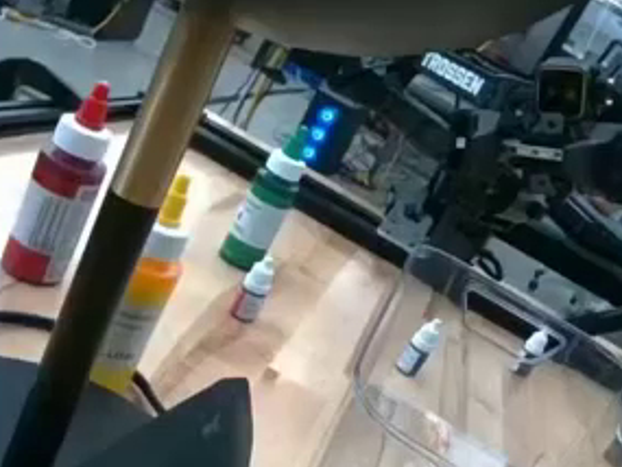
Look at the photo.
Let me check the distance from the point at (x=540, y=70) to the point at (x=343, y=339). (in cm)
28.6 cm
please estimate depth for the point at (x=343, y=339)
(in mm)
555 mm
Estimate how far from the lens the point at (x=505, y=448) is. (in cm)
42.7 cm
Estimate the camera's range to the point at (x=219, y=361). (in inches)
17.6 in
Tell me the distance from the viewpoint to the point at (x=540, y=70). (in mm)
602 mm
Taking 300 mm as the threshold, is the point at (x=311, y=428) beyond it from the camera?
yes
